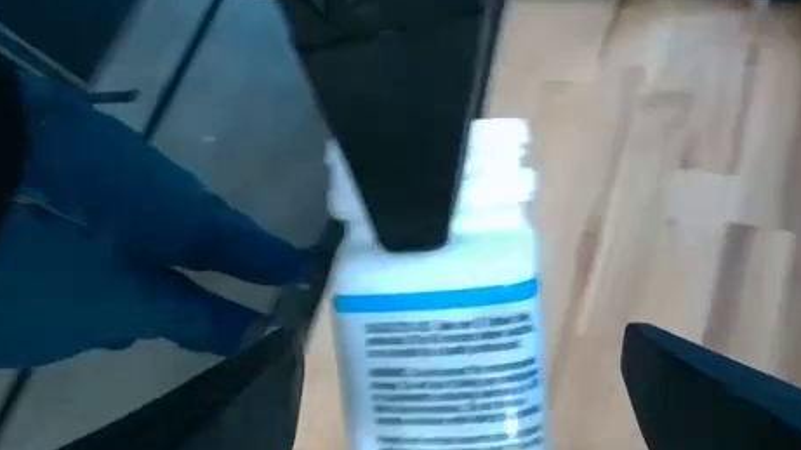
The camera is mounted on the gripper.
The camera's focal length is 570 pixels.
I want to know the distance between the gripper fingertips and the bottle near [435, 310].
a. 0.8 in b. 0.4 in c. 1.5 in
a
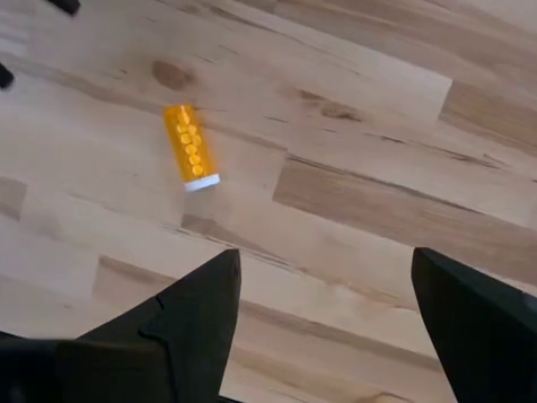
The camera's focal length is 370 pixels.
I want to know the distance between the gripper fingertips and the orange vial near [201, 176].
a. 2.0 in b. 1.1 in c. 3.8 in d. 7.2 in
d
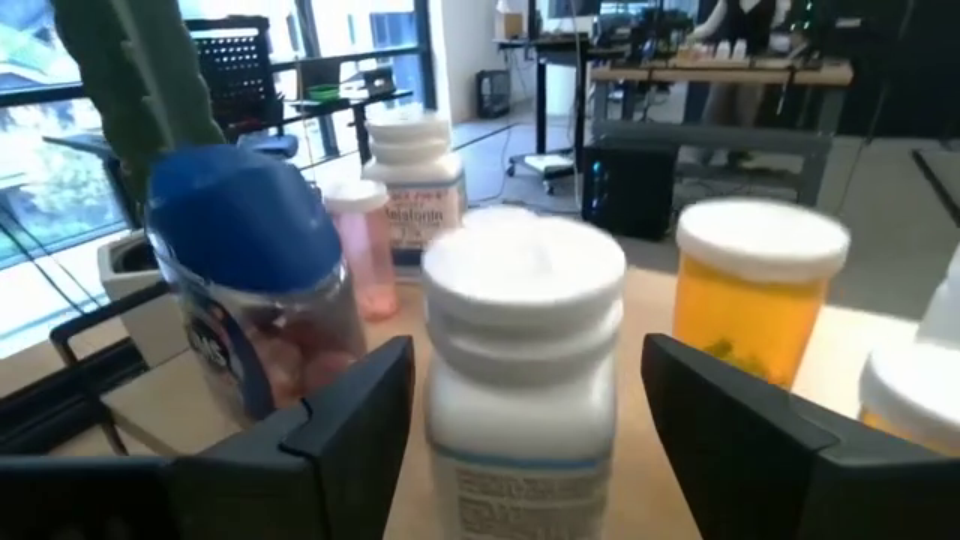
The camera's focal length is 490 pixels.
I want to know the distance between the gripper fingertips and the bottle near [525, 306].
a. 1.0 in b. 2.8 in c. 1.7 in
c
